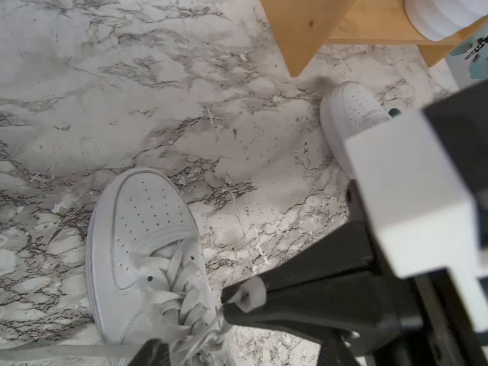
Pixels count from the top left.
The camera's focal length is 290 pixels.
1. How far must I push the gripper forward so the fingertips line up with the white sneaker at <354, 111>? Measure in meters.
0.336 m from the fingertips.
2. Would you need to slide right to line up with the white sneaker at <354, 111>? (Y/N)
Y
